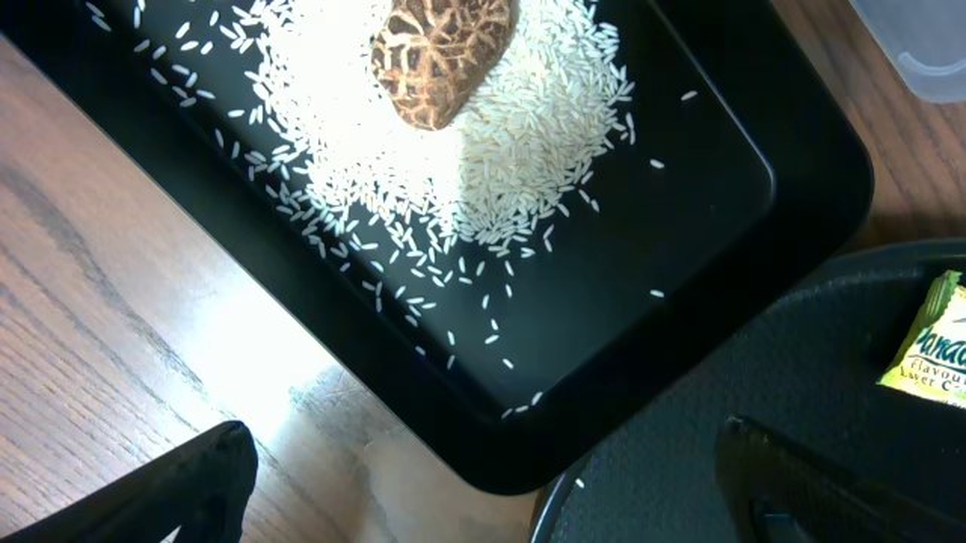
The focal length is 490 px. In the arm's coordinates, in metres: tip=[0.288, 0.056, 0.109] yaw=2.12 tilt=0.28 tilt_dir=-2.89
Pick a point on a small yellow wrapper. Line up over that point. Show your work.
Small yellow wrapper: at (927, 370)
Where the gripper would land: (461, 298)
Offset right in the picture ~ 0.208 m
Offset up in the picture ~ -0.031 m
Picture right, in the arm's axes = (cos(yaw), sin(yaw)) = (cos(2.12), sin(2.12)) = (-0.522, 0.853)
Picture up, in the arm's axes = (-sin(yaw), cos(yaw)) = (-0.853, -0.522)
Move = offset right * picture right + offset up * picture up = 0.208 * (-0.522, 0.853) + (-0.031) * (-0.853, -0.522) = (-0.082, 0.194) m
Goal = tip + move = (0.288, 0.056) + (-0.082, 0.194) = (0.206, 0.250) m
Length of the move = sqrt((-0.082)**2 + 0.194**2) = 0.211 m
Lined up already (within 0.02 m)? 0.211 >= 0.02, so no
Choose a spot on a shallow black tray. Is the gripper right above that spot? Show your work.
Shallow black tray: at (716, 227)
Where the gripper would land: (461, 298)
Offset right in the picture ~ 0.110 m
Offset up in the picture ~ 0.031 m
Picture right, in the arm's axes = (cos(yaw), sin(yaw)) = (cos(2.12), sin(2.12)) = (-0.522, 0.853)
Picture up, in the arm's axes = (-sin(yaw), cos(yaw)) = (-0.853, -0.522)
Move = offset right * picture right + offset up * picture up = 0.110 * (-0.522, 0.853) + 0.031 * (-0.853, -0.522) = (-0.084, 0.078) m
Goal = tip + move = (0.288, 0.056) + (-0.084, 0.078) = (0.204, 0.134) m
Length of the move = sqrt((-0.084)**2 + 0.078**2) = 0.115 m
Lined up (within 0.02 m)? 0.115 >= 0.02, so no
